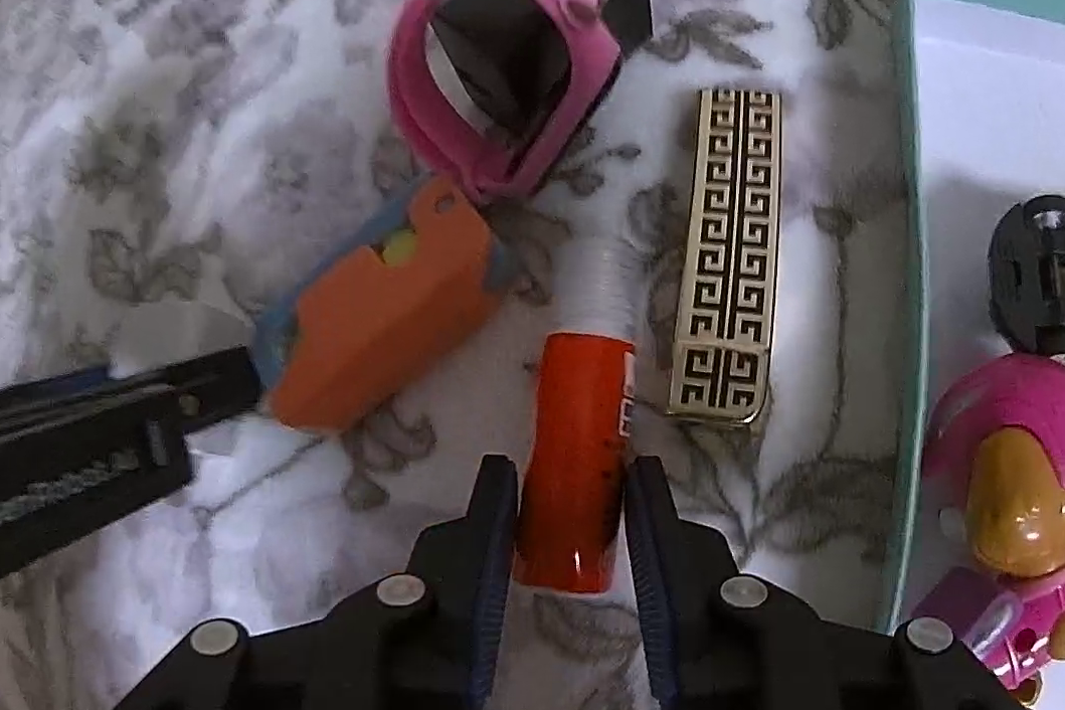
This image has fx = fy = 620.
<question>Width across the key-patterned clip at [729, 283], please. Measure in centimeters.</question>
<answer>2.1 centimeters</answer>
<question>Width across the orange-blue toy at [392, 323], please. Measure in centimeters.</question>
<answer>3.6 centimeters</answer>
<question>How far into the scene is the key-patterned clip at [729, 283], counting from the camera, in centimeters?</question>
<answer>Roughly 12.8 centimeters.</answer>
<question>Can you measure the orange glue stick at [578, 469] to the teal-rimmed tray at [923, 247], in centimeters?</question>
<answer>About 7.7 centimeters, straight-line.</answer>
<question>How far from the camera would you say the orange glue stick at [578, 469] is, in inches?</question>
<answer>Close to 4.4 inches.</answer>
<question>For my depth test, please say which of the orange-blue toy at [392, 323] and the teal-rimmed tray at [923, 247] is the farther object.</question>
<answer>The orange-blue toy is further.</answer>
